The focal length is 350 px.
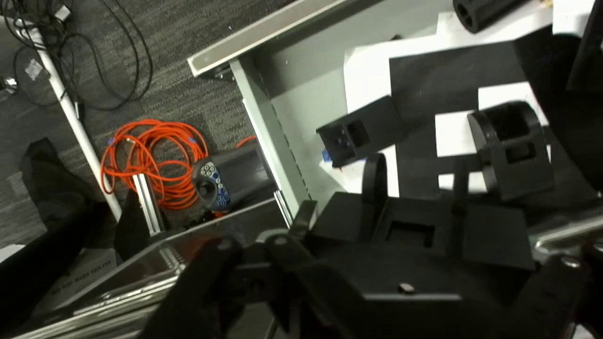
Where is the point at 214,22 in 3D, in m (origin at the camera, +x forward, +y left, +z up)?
(1.097, 0.281, 0.472)

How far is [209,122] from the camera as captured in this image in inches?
45.92

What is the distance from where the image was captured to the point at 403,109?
357 millimetres

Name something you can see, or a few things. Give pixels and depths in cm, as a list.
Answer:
- black block [374, 126]: 32.4 cm
- curved black bracket [499, 153]: 30.7 cm
- black sheet [434, 78]: 34.5 cm

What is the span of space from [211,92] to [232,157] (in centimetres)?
23.2

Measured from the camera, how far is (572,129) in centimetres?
33.0

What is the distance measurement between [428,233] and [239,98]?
1062mm

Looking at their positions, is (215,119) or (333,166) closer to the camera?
(333,166)

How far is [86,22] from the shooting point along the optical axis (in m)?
1.18

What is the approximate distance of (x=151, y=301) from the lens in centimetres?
48.7

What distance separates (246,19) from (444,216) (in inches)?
42.66

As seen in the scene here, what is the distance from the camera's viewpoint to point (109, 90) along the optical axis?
1.22m

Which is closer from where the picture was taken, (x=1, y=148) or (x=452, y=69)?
(x=452, y=69)

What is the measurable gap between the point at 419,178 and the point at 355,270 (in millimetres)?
265

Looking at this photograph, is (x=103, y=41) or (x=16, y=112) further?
(x=16, y=112)

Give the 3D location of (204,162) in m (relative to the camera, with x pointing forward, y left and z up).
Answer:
(1.103, 0.316, 0.030)

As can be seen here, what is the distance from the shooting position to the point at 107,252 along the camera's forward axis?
1318 mm

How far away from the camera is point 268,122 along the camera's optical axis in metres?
0.35
